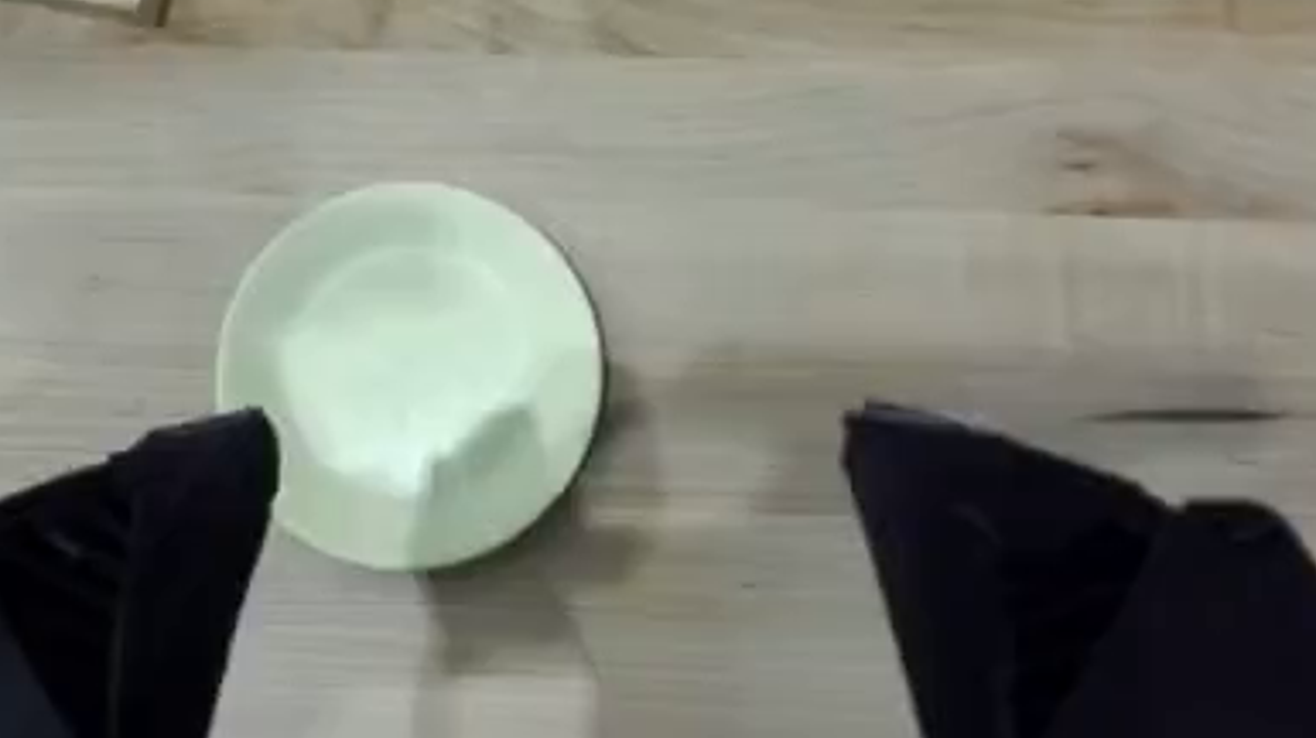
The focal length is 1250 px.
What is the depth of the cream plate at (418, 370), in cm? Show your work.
Real size ≈ 11.6 cm
Opposite edges: (327, 199), (502, 547)
Apparent size = sqrt((502 - 327)^2 + (547 - 199)^2) = 390 px
Depth = focal length * real size / apparent size = 1250 * 11.6 / 390 = 37.2 cm
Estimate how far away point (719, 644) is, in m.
0.365
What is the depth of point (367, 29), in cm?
38.8
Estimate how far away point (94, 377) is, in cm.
38.3
